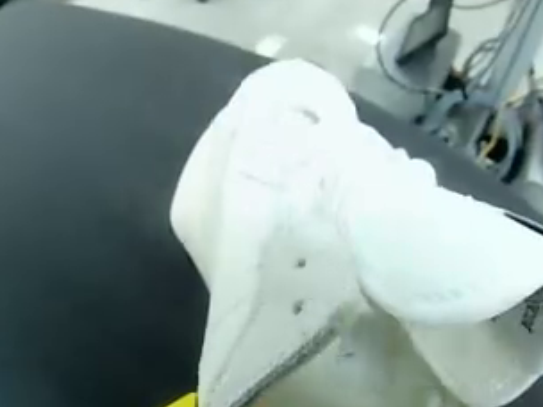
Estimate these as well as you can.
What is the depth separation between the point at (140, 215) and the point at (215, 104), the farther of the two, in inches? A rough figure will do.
roughly 2 in
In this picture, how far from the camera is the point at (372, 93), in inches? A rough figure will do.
roughly 39 in
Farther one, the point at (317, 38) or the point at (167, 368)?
the point at (317, 38)
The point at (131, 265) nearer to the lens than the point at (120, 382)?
no
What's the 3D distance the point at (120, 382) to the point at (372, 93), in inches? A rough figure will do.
roughly 38 in
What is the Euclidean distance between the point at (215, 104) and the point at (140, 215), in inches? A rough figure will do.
roughly 5 in
